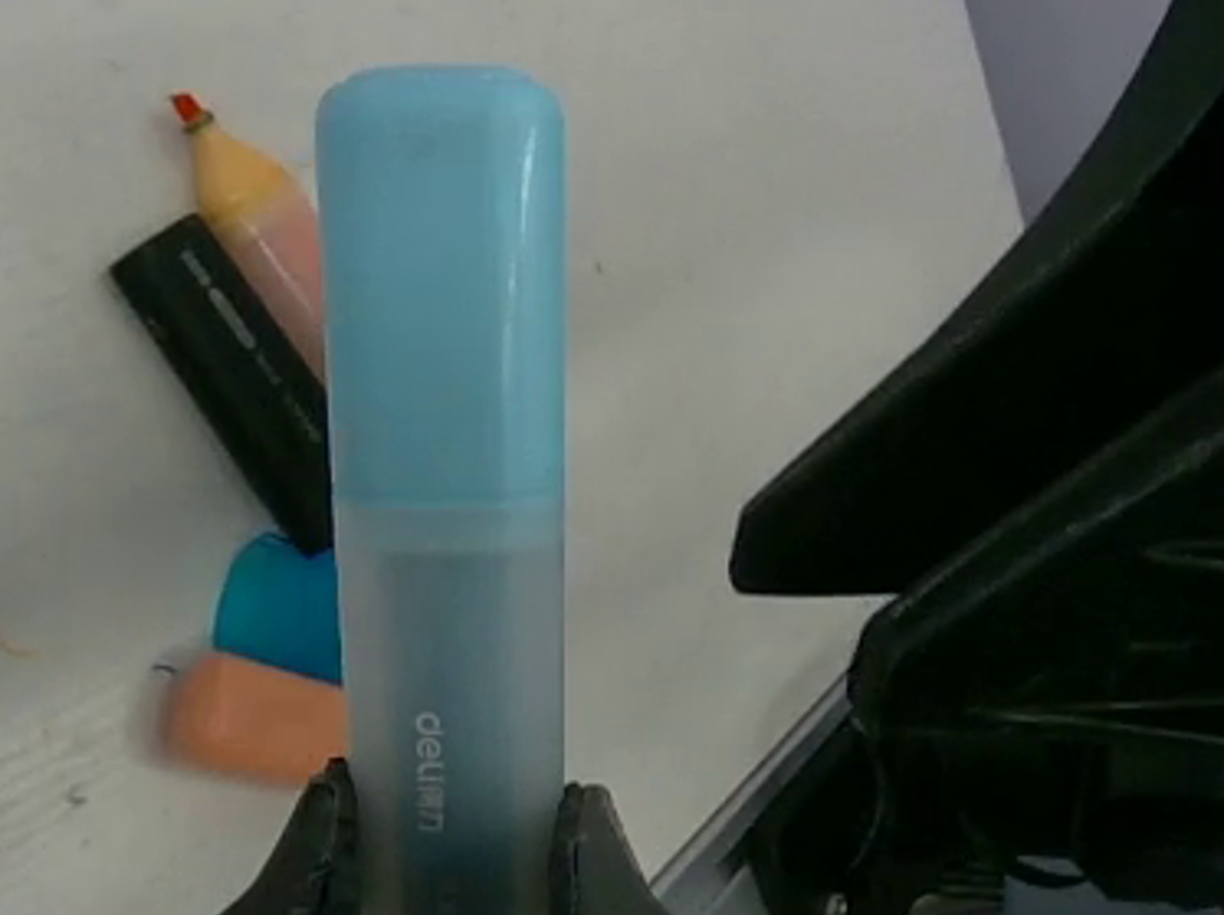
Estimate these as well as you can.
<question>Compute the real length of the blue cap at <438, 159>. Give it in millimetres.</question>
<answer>42</answer>
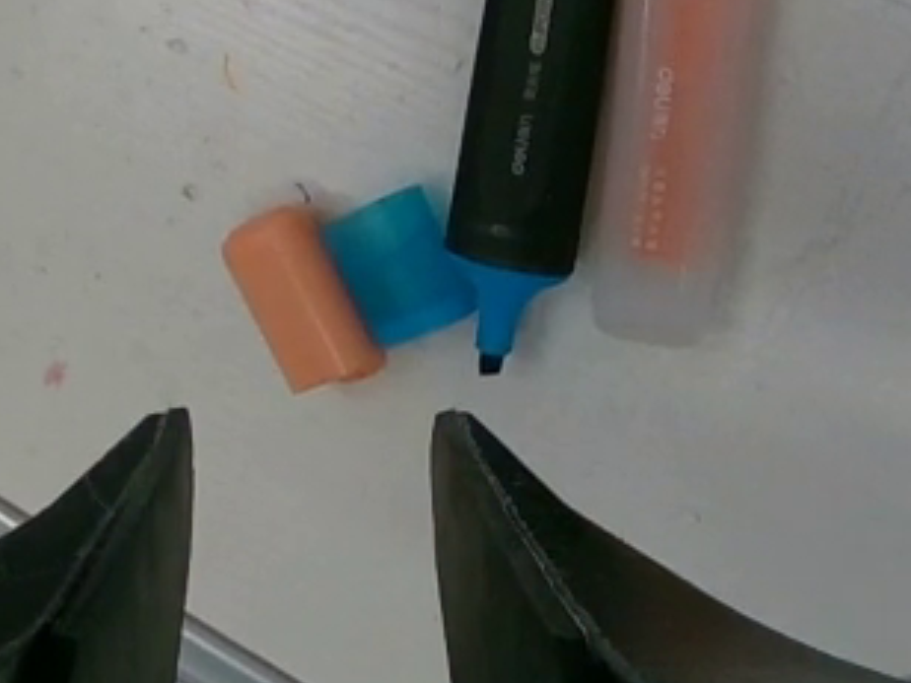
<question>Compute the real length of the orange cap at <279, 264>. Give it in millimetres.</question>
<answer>40</answer>
